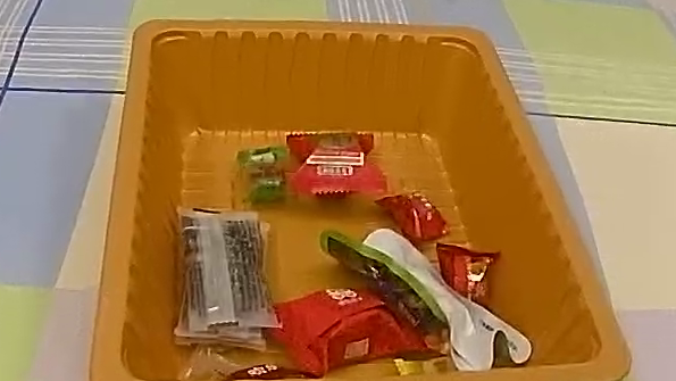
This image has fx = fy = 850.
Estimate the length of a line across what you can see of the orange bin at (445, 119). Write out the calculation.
True size ≈ 21.5 cm
Opposite edges: (108, 226), (576, 229)
Apparent size = √((576 − 108)² + (229 − 226)²) = 468 px
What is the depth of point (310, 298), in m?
0.40
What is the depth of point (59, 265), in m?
0.44
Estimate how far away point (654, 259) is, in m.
0.46
